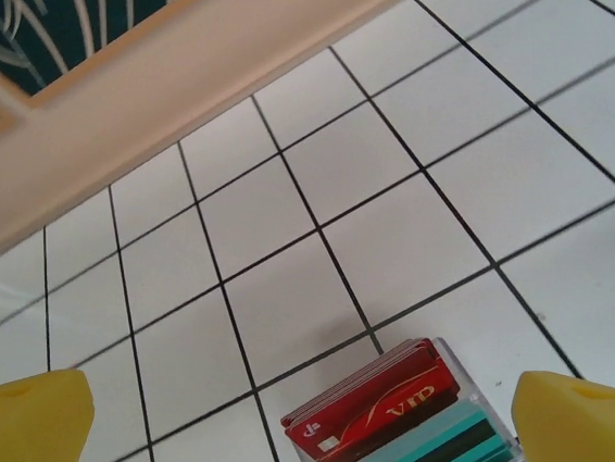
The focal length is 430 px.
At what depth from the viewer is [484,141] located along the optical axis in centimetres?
34.9

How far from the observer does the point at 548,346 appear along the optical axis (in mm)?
270

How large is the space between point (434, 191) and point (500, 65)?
13.4 centimetres

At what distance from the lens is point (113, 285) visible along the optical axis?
42.6 cm

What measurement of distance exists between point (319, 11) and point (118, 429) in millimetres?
457

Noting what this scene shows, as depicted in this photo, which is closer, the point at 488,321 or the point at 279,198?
the point at 488,321

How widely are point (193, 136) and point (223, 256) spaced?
0.165m

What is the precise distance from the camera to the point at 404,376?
0.749 ft

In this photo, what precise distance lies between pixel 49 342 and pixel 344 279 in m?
0.313

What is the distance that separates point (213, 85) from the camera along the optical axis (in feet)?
1.607

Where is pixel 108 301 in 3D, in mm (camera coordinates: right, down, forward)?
(-198, 70, 419)

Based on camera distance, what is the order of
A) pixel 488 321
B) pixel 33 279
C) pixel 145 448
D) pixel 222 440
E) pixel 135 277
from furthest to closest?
pixel 33 279 > pixel 135 277 > pixel 145 448 > pixel 222 440 > pixel 488 321

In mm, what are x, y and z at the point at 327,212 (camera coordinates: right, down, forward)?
(17, -16, 373)

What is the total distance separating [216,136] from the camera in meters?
0.468

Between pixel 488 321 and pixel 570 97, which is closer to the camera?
pixel 488 321

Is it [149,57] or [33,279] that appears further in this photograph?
[33,279]

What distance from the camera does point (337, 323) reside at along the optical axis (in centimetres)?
32.6

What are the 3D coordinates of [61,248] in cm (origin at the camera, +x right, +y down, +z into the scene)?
(-28.2, 2.0, 48.1)

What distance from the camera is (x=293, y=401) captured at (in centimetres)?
31.1

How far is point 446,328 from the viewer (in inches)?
11.67

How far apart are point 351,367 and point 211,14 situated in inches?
14.34

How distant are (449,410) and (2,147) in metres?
0.504

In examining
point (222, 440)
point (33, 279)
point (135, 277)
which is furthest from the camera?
point (33, 279)
